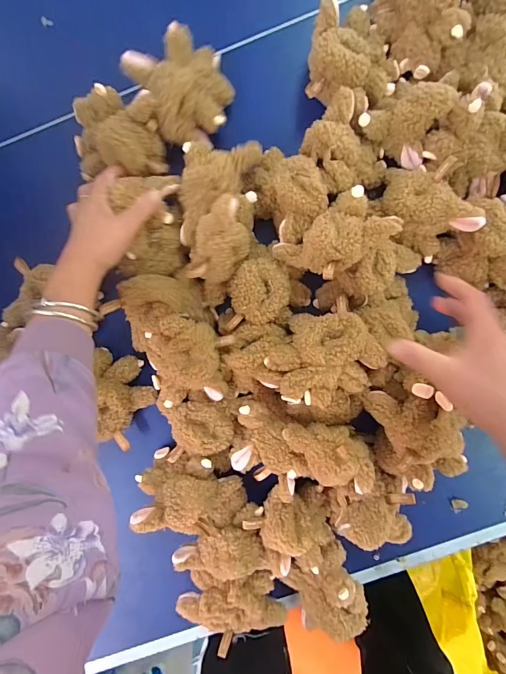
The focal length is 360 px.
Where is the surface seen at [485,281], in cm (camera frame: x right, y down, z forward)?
(28.8, -6.9, 44.2)

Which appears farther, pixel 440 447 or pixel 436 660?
pixel 436 660

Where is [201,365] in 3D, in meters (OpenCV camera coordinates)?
(-0.063, 0.034, 0.432)

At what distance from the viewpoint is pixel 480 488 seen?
1.600 ft

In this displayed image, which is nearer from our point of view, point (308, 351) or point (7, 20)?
point (308, 351)

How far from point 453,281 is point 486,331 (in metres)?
0.06

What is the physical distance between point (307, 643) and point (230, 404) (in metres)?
0.77

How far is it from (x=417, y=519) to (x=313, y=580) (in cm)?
17.4

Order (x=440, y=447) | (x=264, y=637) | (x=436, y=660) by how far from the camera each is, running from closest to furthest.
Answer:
(x=440, y=447)
(x=264, y=637)
(x=436, y=660)

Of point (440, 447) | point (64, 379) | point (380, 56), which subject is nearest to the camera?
point (64, 379)

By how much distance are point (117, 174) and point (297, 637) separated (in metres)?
1.05

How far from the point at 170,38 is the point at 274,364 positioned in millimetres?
410

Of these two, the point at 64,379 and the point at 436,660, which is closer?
the point at 64,379

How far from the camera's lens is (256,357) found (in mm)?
435

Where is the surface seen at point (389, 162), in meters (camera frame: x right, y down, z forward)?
(0.177, -0.228, 0.463)

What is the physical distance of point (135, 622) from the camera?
1.708 feet

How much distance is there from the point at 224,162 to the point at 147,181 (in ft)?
0.32

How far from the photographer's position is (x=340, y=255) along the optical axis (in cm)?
38.8

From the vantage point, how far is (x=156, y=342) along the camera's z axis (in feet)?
1.52

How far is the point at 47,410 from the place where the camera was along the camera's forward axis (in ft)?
0.95

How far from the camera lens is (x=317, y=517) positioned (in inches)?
18.63

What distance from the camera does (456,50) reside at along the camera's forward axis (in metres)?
0.44

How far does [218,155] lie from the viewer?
423 millimetres
